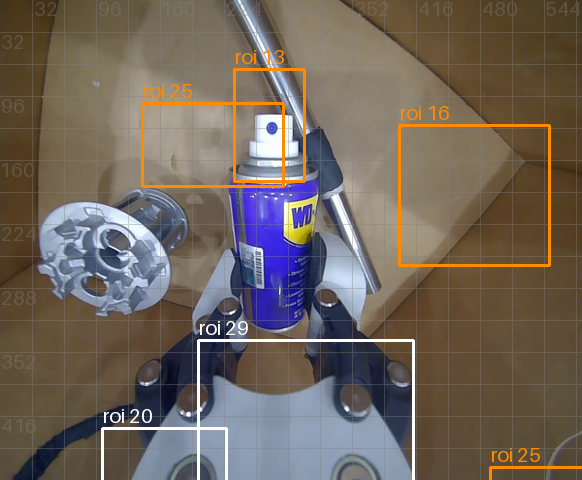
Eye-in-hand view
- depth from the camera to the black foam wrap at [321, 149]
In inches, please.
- 5 in
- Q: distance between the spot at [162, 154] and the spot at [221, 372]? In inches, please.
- 5 in
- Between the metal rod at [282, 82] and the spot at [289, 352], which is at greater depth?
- The spot at [289, 352]
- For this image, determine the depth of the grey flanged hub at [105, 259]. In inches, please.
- 4 in
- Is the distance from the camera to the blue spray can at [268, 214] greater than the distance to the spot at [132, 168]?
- No
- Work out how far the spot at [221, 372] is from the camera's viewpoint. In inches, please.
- 3 in
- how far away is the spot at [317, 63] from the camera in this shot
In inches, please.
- 4 in
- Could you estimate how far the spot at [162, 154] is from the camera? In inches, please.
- 5 in
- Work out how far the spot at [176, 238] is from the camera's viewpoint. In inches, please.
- 5 in
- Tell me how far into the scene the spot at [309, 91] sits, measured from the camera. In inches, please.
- 5 in
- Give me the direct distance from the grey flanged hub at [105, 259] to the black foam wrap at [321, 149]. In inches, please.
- 5 in
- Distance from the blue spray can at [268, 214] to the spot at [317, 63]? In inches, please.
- 3 in
